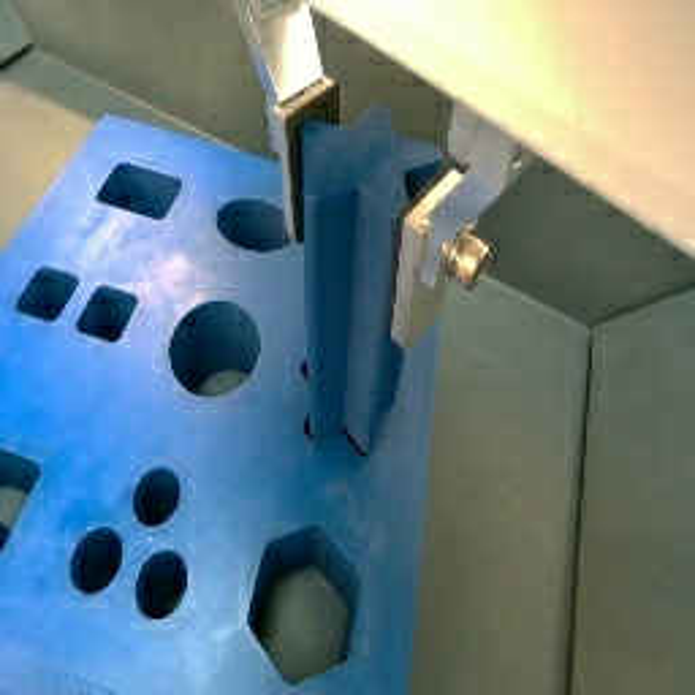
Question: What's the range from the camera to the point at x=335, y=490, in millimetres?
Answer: 178mm, roughly.

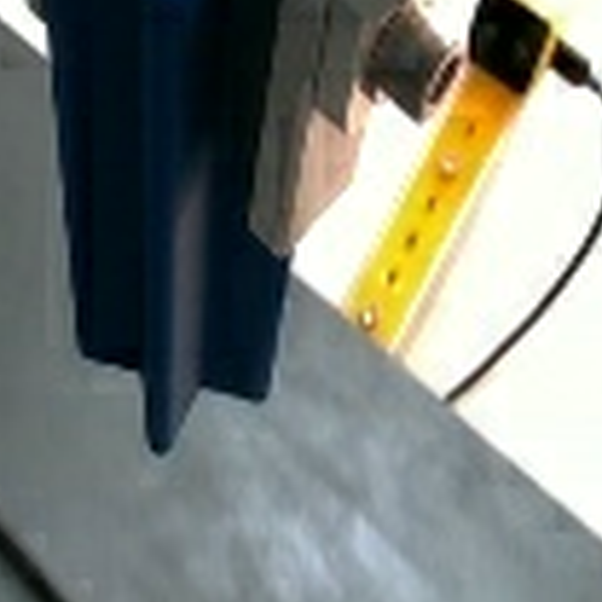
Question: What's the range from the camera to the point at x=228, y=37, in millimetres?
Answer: 124mm, roughly.

